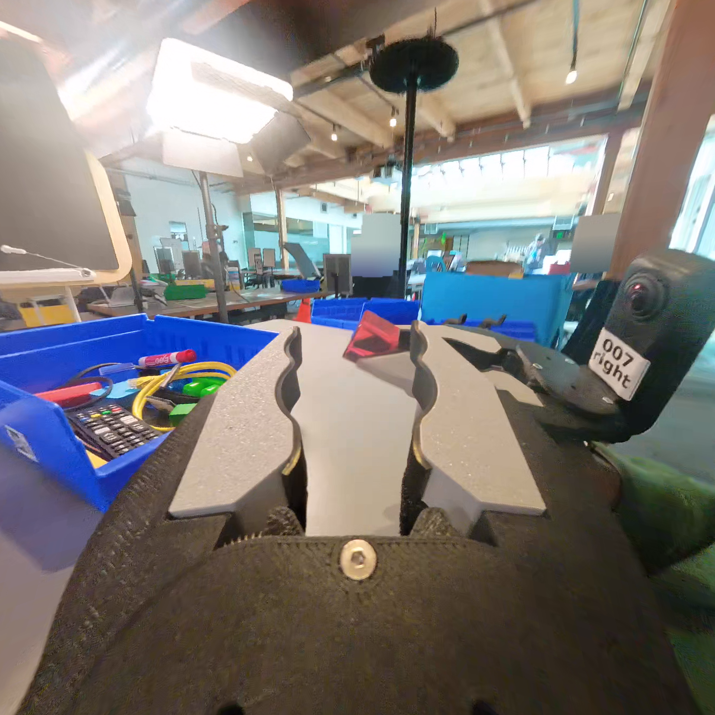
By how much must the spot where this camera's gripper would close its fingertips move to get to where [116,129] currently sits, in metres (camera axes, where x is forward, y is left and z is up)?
(3.689, 3.083, 2.899)

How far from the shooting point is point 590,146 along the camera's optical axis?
4644mm

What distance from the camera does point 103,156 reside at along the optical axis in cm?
413.0

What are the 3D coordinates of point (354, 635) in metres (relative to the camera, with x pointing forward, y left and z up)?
(0.043, 0.000, -0.039)

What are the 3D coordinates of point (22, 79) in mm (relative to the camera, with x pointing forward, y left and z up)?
(491, 548, 454)

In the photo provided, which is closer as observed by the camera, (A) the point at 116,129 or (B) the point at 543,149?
(A) the point at 116,129

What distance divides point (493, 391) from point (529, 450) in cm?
2.2

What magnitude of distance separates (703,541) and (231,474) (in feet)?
1.112

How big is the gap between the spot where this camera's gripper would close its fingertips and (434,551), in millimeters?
113

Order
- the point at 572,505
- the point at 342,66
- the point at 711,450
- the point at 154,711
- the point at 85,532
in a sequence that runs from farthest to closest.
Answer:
1. the point at 342,66
2. the point at 711,450
3. the point at 85,532
4. the point at 572,505
5. the point at 154,711

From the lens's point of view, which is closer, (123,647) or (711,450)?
(123,647)

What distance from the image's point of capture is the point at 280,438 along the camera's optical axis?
7.7cm

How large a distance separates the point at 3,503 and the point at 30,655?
0.154 m

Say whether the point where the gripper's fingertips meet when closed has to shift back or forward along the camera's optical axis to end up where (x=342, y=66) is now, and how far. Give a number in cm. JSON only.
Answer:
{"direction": "forward", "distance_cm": 351.1}

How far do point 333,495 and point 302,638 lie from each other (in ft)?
0.726

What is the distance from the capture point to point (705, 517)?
0.750ft

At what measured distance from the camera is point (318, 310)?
0.939 m

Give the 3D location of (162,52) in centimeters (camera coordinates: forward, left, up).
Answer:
(46.0, 29.9, 46.8)

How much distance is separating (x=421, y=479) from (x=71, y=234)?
68.8 centimetres

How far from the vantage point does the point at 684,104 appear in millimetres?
1112

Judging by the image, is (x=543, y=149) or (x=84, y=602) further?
(x=543, y=149)

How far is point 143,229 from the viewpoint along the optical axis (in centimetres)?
496.6

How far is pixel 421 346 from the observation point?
0.118 metres

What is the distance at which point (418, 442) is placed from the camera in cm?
7.5

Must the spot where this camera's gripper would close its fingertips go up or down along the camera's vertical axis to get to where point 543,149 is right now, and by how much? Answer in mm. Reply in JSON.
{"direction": "up", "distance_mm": 3374}

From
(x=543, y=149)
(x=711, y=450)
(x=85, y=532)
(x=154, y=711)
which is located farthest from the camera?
(x=543, y=149)

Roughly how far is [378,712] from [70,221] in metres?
0.716
